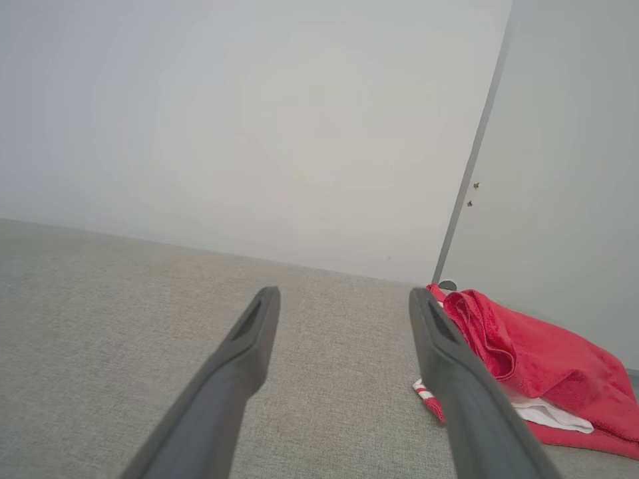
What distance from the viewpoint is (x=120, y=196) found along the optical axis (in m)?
0.692

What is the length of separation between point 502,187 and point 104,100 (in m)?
0.770

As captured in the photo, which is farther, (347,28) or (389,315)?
(347,28)

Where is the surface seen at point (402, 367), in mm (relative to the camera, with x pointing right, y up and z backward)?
(77, -119, -303)

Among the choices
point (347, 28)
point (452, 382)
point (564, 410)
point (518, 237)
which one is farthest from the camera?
point (518, 237)

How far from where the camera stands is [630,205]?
23.75 inches

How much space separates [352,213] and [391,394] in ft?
1.314

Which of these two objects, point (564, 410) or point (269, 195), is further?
point (269, 195)

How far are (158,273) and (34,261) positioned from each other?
0.153 m

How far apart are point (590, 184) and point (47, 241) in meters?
0.913

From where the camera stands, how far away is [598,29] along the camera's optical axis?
508 mm

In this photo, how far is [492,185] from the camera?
2.079ft

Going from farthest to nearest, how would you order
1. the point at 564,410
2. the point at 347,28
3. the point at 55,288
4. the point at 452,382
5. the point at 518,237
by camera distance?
the point at 518,237
the point at 347,28
the point at 55,288
the point at 564,410
the point at 452,382

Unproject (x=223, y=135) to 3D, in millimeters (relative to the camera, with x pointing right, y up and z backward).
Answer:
(-172, 189, -609)

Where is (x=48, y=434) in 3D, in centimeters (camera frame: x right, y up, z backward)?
(-17.6, -12.8, -21.9)

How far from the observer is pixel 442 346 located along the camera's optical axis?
0.081 meters

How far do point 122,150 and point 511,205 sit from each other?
77.2 centimetres

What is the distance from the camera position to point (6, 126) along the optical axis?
2.200 feet

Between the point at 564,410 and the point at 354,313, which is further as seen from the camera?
the point at 354,313

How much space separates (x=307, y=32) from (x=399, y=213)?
340mm

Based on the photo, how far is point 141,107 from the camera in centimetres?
61.1

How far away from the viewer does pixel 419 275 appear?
0.661 m

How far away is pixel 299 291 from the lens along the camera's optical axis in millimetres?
398
